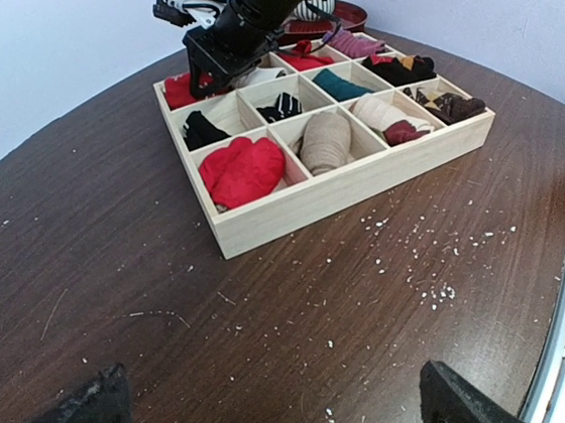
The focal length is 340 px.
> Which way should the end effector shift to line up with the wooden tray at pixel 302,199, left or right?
right
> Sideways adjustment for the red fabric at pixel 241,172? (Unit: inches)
1.2 inches to the left
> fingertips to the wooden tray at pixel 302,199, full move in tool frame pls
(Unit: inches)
0.8 inches to the right, 0.8 inches down, 7.6 inches forward
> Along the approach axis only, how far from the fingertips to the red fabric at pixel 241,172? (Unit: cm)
21.0 centimeters
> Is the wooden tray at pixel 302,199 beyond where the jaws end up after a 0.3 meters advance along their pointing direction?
no
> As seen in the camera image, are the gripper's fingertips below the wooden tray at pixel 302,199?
yes
